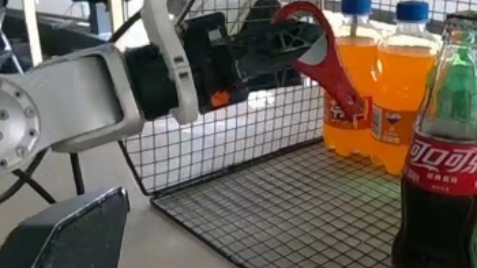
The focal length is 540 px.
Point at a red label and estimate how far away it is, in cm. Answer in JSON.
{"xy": [440, 166], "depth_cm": 31.9}
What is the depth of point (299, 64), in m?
0.387
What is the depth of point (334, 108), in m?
0.534
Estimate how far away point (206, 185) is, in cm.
49.5
